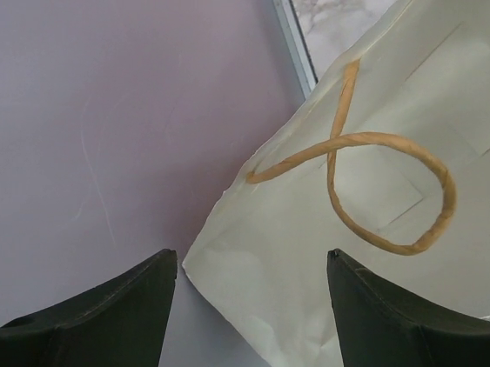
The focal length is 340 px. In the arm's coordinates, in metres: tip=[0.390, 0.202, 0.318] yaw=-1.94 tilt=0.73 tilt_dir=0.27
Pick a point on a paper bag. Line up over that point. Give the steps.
Paper bag: pixel (449, 74)
Where the gripper would land: (381, 160)
Offset right in the image ≈ 0.060 m
Offset up in the image ≈ 0.093 m
Image right, in the arm's axes = (cos(yaw), sin(yaw)) = (cos(-1.94), sin(-1.94)) = (-0.361, -0.933)
Image up, in the arm's axes = (-sin(yaw), cos(yaw)) = (0.933, -0.361)
Move = offset right × image right + offset up × image up = 0.060 × (-0.361, -0.933) + 0.093 × (0.933, -0.361) = (0.065, -0.090) m
Goal = tip + move = (0.390, 0.202) + (0.065, -0.090) = (0.455, 0.112) m
Length of the move = √(0.065² + (-0.090)²) = 0.111 m
Lined up before moving (within 0.02 m)? 0.111 ≥ 0.02, so no
